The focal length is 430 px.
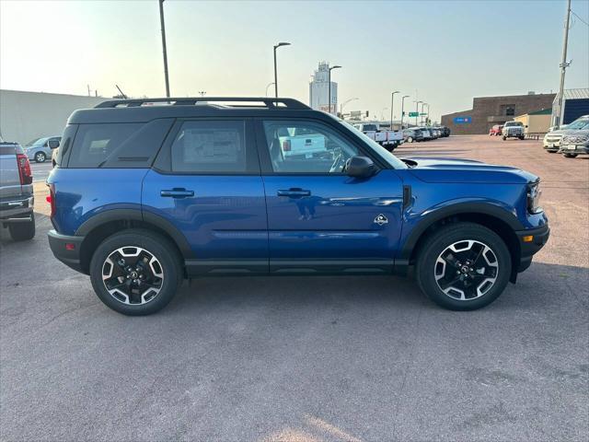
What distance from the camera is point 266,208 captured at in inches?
149

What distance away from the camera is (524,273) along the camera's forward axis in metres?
4.90

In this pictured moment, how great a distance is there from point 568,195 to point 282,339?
9071mm

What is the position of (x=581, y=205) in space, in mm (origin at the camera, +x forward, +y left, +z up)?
(8664, -5811, 308)

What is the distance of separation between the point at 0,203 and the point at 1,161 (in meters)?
0.59

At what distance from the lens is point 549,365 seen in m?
3.07

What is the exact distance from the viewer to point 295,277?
503 centimetres

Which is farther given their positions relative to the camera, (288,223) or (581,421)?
(288,223)

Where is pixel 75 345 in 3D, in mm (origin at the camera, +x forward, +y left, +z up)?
(3539, 1810, -1033)

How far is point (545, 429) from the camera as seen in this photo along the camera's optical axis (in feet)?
7.93

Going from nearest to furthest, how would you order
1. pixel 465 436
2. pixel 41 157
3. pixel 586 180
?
pixel 465 436 < pixel 586 180 < pixel 41 157

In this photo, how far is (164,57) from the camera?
14.2 meters

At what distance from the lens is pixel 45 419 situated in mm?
2613

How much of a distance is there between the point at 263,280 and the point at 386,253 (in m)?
1.65

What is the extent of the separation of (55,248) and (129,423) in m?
2.15

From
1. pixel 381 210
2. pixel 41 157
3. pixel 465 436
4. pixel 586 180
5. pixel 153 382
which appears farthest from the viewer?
pixel 41 157

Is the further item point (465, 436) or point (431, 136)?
point (431, 136)

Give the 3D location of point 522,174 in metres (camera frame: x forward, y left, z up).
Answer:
(3.93, -2.10, 0.43)

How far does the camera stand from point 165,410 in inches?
106

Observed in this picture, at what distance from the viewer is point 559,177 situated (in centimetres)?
1305

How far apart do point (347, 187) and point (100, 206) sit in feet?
7.27

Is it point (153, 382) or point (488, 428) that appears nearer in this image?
point (488, 428)

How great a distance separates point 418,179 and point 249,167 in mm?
1497
